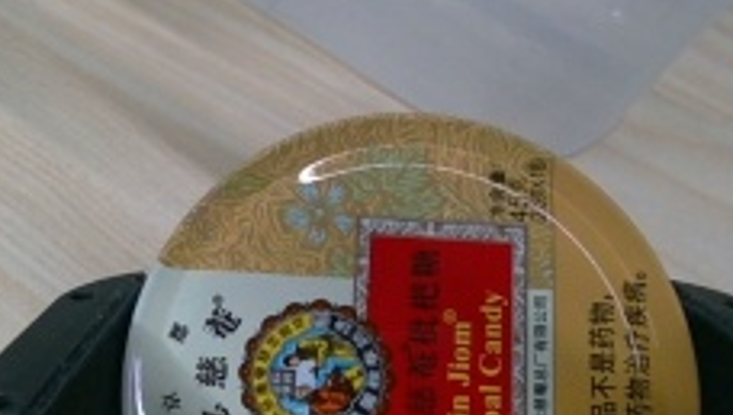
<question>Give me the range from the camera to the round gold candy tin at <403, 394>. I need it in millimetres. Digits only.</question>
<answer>77</answer>
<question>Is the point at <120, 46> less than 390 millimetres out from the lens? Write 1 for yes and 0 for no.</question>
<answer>1</answer>
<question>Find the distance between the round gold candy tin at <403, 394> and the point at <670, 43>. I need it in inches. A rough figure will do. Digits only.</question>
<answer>6</answer>
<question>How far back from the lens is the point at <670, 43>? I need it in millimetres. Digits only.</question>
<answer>200</answer>
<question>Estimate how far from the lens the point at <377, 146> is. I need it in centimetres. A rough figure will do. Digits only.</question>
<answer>8</answer>
